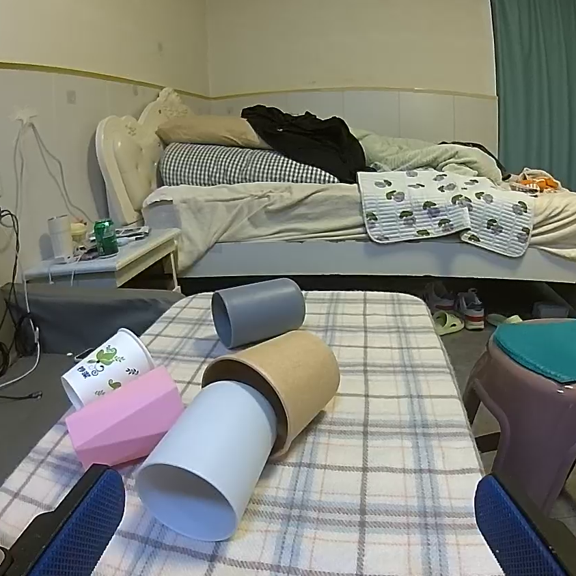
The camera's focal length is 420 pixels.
Distance of the white cup at (190,485) relative to the brown cup at (292,367) (centimetres)?
The Euclidean distance from the brown cup at (292,367) to the white cup at (190,485) measures 11.5 cm.
Set the gripper width for the white cup at (190,485): how wide is it (centimetres)?
The true width of the white cup at (190,485) is 6.4 cm.
What's the z-distance of the white cup at (190,485) from the camera (centimetres)?
The camera sees the white cup at (190,485) at a depth of 27.4 cm.
Looking at this photo, what's the depth of the brown cup at (292,367) (centimetres)?
Judging by eye, the brown cup at (292,367) is 31.7 cm from the camera.
